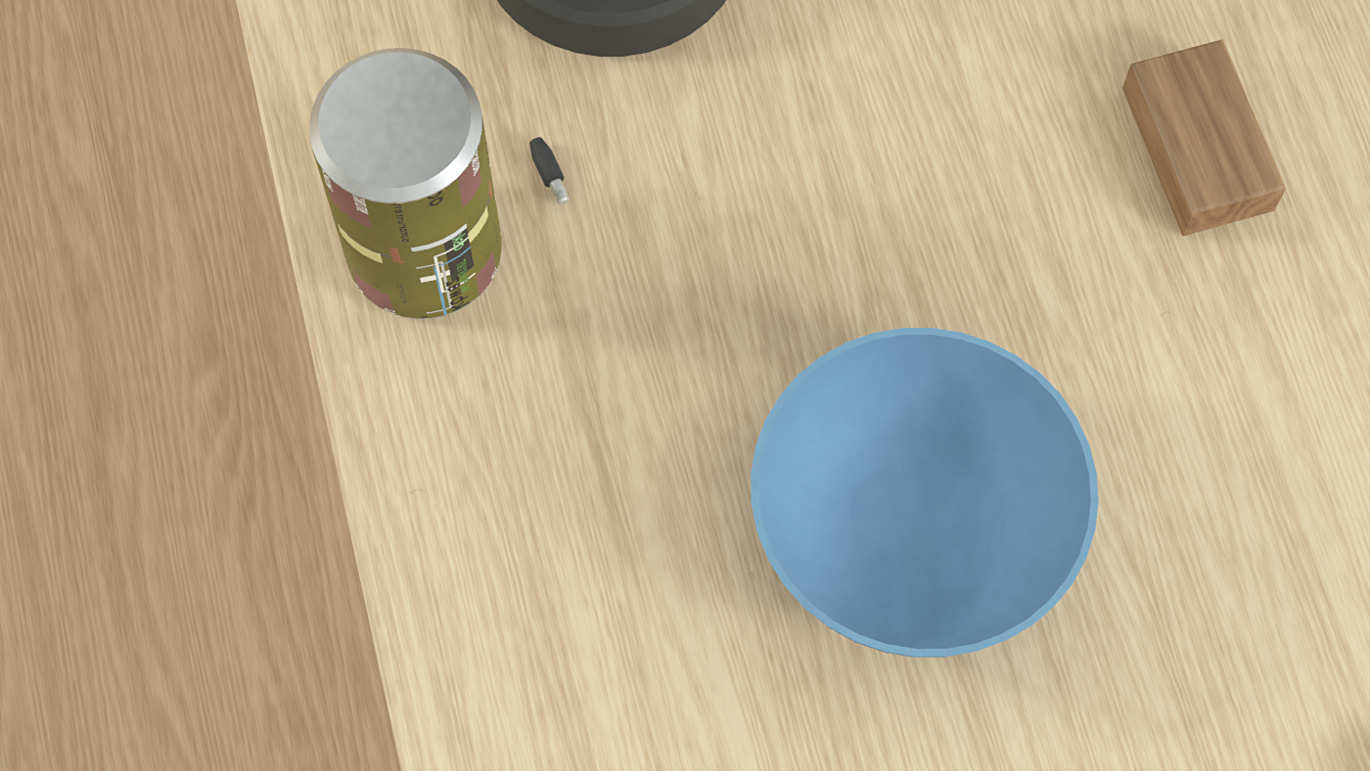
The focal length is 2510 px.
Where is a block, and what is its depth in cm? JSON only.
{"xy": [1203, 137], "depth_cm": 106.1}
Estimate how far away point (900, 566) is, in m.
1.014
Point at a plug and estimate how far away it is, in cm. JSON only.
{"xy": [548, 169], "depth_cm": 107.3}
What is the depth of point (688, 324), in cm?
105.7
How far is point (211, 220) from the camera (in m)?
2.088
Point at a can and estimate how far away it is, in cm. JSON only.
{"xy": [408, 181], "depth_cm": 94.5}
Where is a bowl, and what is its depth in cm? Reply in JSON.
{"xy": [924, 492], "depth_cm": 102.6}
